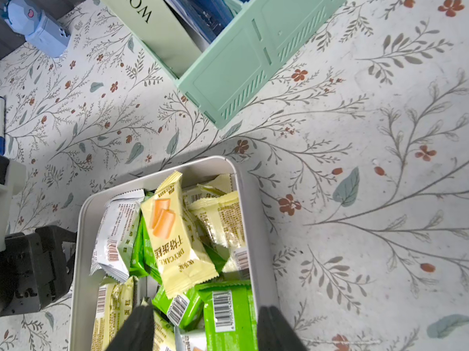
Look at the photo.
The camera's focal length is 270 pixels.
Q: How far across, left or right, is the boxed cookies located at x=174, y=239 from the jaws? A rough figure will do.
A: left: 1 inch
Q: How far ahead of your fingertips is the boxed cookies located at x=174, y=239, counting only the way the gripper faces? A rough figure will do.
A: roughly 4 inches
